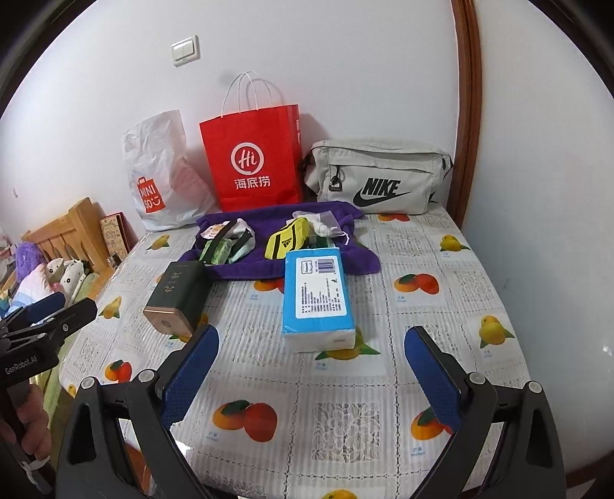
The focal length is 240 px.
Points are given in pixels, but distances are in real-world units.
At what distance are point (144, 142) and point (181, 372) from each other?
0.596 meters

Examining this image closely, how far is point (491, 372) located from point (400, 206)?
43.2 centimetres

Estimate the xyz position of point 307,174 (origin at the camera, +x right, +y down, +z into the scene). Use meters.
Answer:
(-0.011, -0.225, 0.585)

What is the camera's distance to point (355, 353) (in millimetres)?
301

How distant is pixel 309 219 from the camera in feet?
1.430

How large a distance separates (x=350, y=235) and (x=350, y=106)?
37.9cm

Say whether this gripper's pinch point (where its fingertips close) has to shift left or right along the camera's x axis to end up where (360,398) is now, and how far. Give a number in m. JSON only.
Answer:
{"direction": "right", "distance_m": 0.058}

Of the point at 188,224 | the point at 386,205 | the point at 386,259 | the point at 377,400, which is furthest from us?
the point at 188,224

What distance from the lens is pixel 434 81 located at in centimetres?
45.6

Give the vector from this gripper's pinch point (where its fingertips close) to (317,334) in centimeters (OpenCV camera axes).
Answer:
(0.5, 5.3, 14.8)

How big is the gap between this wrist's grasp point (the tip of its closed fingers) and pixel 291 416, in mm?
188

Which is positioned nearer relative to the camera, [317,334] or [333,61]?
[317,334]

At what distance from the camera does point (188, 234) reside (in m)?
0.571

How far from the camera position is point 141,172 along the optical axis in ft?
1.499

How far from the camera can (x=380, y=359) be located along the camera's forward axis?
0.289 metres

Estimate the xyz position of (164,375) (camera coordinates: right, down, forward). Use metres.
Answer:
(-0.054, 0.042, 0.067)

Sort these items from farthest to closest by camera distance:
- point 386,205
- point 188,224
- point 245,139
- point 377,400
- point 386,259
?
1. point 188,224
2. point 386,205
3. point 245,139
4. point 386,259
5. point 377,400

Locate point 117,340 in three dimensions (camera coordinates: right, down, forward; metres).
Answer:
(-0.368, 0.150, 0.314)

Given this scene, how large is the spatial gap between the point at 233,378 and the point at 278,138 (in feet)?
1.599

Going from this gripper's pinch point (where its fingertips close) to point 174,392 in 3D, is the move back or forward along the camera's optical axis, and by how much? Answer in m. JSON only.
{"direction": "back", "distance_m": 0.064}

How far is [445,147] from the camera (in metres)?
0.581

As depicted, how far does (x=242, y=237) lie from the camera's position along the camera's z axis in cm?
47.4

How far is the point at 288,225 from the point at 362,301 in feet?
0.676

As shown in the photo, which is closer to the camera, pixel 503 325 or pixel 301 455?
pixel 301 455

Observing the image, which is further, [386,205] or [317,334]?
[386,205]

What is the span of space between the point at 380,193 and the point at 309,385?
446 millimetres

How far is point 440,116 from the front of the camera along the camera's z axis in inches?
20.59
